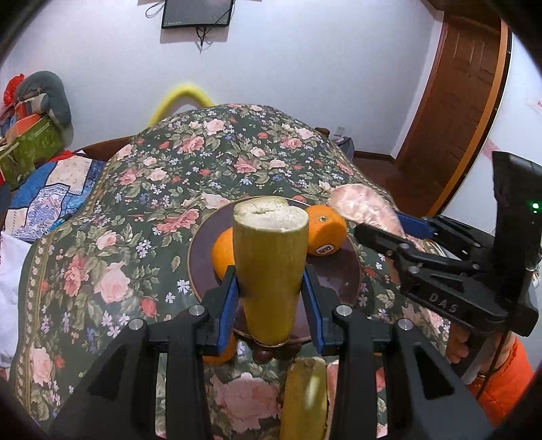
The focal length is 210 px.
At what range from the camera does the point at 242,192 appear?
0.36 metres

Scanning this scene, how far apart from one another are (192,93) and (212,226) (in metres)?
1.22

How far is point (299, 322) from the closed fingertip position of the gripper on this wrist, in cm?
8.4

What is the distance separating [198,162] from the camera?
41.1cm

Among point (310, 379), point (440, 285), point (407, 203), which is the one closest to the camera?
point (440, 285)

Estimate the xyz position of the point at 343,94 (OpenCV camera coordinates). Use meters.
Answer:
(0.574, -0.992, 1.385)

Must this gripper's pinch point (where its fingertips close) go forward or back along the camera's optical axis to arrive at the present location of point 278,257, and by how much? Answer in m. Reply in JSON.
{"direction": "back", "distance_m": 0.041}

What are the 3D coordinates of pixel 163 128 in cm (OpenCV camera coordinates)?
(-28.8, -23.9, 46.5)

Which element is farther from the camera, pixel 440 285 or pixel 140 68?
pixel 140 68

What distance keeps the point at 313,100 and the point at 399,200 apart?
1.12 meters

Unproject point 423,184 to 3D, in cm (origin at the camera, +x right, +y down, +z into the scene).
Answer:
(152.1, -33.6, 166.3)

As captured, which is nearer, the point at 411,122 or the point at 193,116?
the point at 193,116

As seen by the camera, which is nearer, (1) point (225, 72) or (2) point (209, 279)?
(2) point (209, 279)

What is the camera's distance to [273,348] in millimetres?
160

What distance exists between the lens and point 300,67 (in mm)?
1158

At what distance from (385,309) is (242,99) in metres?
1.42

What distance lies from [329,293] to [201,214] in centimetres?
22.3

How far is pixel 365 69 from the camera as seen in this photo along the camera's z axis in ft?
4.05

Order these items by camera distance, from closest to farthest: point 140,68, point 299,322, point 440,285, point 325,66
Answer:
1. point 440,285
2. point 299,322
3. point 140,68
4. point 325,66

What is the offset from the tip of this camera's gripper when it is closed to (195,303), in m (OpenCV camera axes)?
(-0.073, 0.047, 0.049)

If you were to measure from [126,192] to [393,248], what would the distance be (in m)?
0.41

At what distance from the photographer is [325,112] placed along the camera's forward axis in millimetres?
1483

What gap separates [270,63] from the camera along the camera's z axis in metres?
1.09

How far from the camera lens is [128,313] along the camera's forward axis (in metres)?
0.15

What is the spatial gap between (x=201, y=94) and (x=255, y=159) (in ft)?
3.30

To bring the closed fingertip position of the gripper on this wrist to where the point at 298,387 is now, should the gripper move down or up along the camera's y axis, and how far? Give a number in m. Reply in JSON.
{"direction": "down", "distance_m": 0.091}

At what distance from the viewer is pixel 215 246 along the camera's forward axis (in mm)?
186
